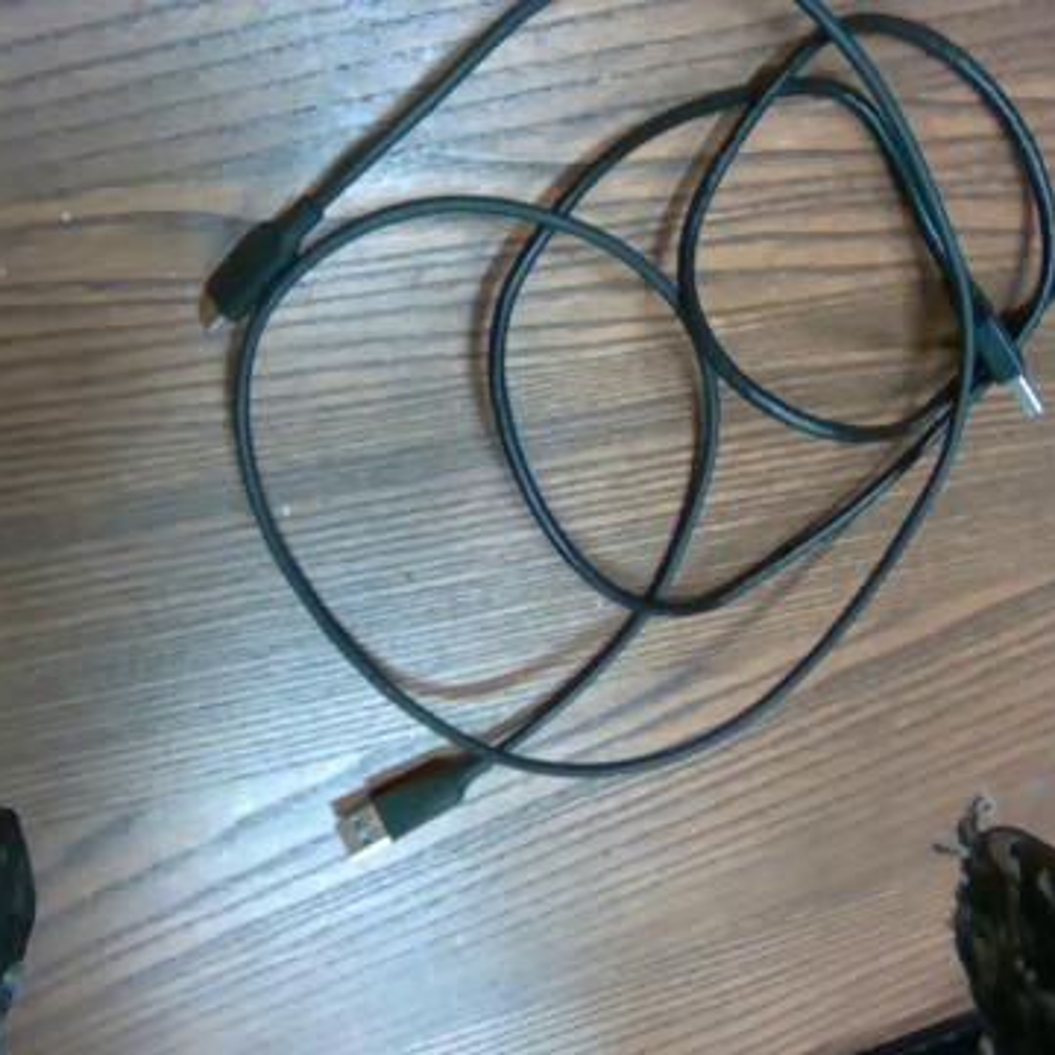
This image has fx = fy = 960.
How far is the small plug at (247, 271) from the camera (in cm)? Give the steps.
Actual span ≈ 4.0 cm
Edge pixels: (205, 326), (307, 197)
Span in the image = √((307 − 205)² + (326 − 197)²) = 164 px
Depth = focal length × actual span / span in the image = 960 × 4.0 / 164 = 23.4 cm
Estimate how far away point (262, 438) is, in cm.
24.8
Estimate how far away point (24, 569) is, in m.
0.242
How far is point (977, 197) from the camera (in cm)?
28.1
